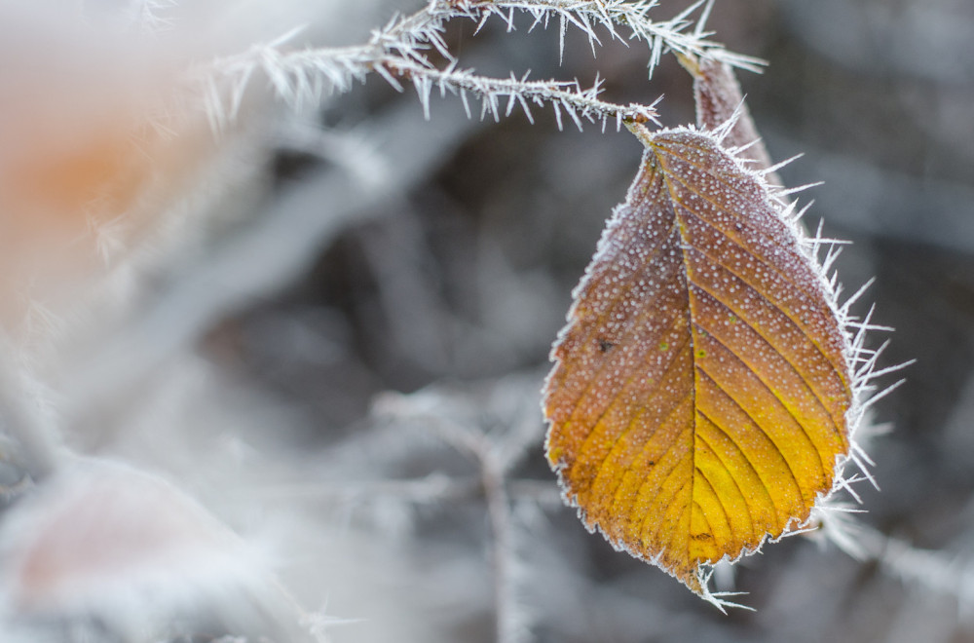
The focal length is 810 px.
Estimate the camera's range to the branch with frost needles @ (520,94). [millimeters] No need to be exact. Say it as you would aloud.
one hundred two millimetres
